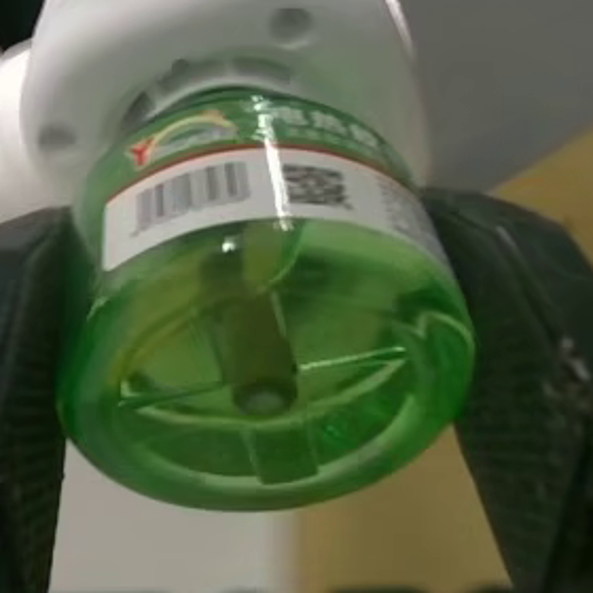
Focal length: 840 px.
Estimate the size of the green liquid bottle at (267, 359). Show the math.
Actual size ≈ 4.5 cm
Edge pixels: (254, 508), (290, 99)
Size in the image = √((290 - 254)² + (508 - 99)²) = 411 px
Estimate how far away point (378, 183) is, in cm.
8.3
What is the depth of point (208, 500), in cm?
9.2
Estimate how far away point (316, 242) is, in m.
0.076
